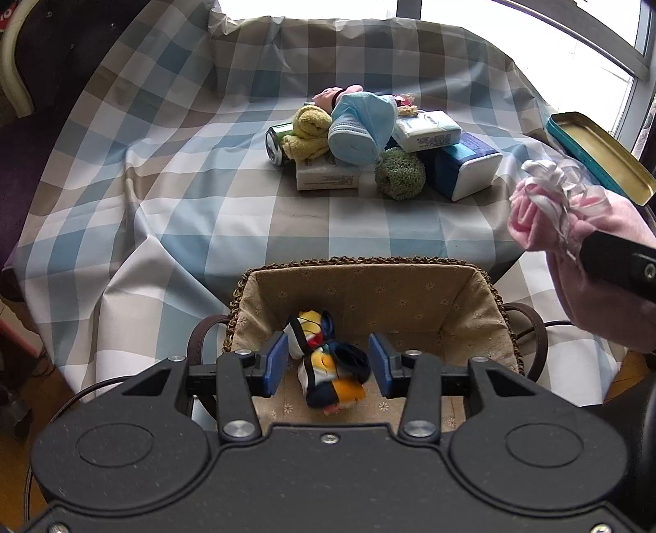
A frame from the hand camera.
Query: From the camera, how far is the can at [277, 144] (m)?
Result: The depth of the can at [277, 144] is 0.362 m.
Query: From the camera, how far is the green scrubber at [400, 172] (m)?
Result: The depth of the green scrubber at [400, 172] is 0.319 m.
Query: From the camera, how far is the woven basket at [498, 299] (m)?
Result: The depth of the woven basket at [498, 299] is 0.251 m.
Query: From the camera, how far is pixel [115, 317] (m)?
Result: The depth of pixel [115, 317] is 0.213 m.
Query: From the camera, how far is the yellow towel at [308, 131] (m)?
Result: The depth of the yellow towel at [308, 131] is 0.327 m.
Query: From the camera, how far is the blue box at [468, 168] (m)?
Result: The depth of the blue box at [468, 168] is 0.318 m.
